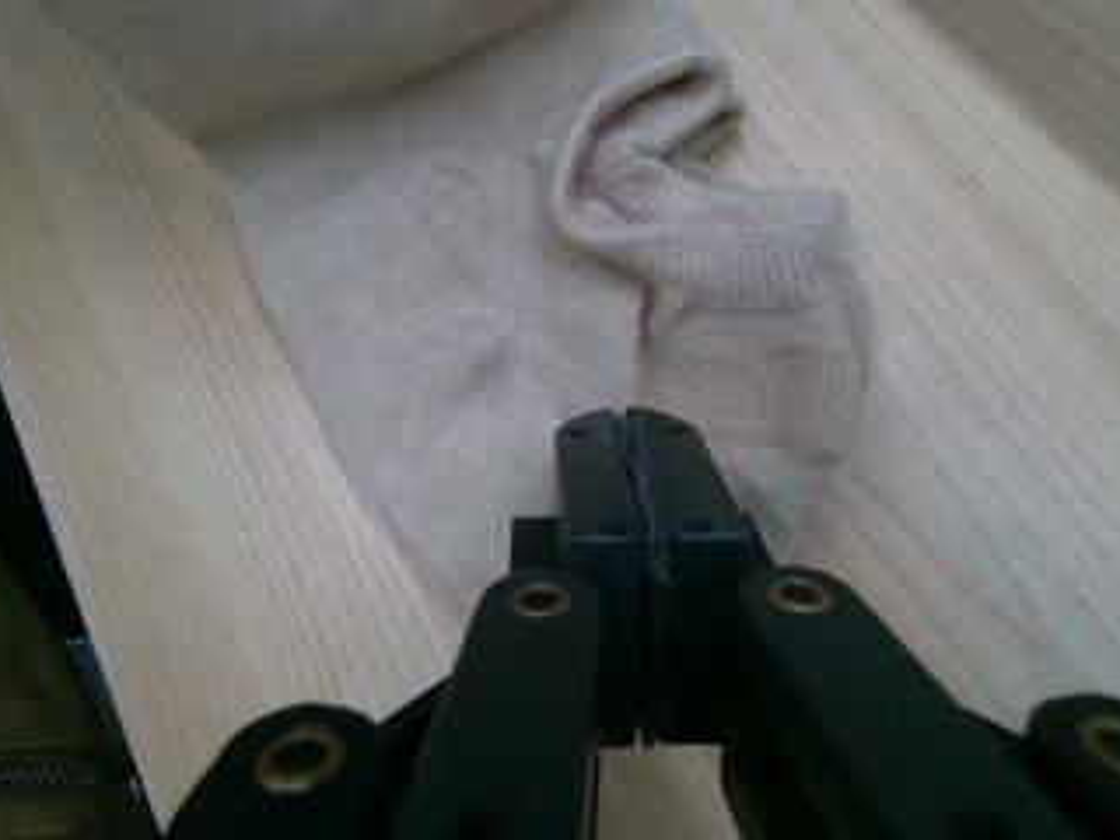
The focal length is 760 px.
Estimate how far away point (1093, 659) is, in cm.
9.9
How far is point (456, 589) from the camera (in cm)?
11.3
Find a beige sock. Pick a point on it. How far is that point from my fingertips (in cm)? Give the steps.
Where the fingertips would meet: at (615, 464), depth ≈ 11.2 cm
Beige sock: at (516, 271), depth ≈ 11.3 cm
Forward = object depth − fingertip depth = 11.3 − 11.2 = 0.1 cm
Right of the fingertips ≈ -1.5 cm
Down from the fingertips ≈ -2.9 cm
Total distance = √(forward² + right² + down²) = √(0.1² + (-1.5)² + (-2.9)²) = 3.3 cm
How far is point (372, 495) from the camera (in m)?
0.123
